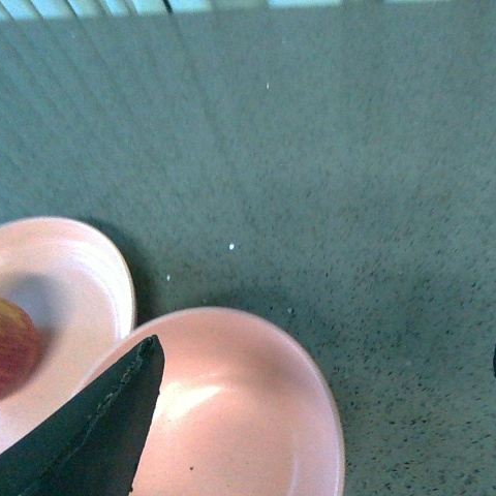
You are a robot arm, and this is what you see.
1. What's the straight-line gap from fingertip to the pink bowl at column 252, row 414 in cm?
15.0
